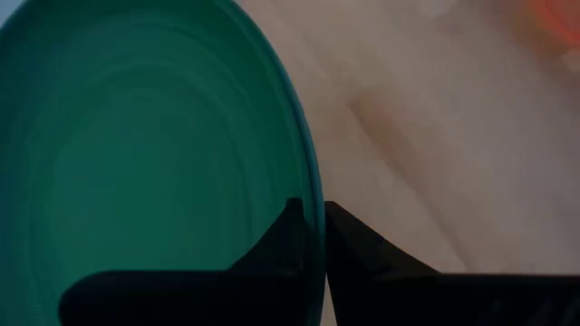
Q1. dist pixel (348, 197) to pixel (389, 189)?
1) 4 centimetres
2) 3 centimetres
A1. 2) 3 centimetres

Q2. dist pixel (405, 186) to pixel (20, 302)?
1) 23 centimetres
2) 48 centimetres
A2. 1) 23 centimetres

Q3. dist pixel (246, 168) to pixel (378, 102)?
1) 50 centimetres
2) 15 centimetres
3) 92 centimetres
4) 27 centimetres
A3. 2) 15 centimetres

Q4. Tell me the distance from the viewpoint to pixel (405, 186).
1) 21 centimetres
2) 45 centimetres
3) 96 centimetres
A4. 1) 21 centimetres

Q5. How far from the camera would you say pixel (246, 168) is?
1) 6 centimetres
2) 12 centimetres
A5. 2) 12 centimetres

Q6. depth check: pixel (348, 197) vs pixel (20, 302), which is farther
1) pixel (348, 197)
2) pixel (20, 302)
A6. 1) pixel (348, 197)

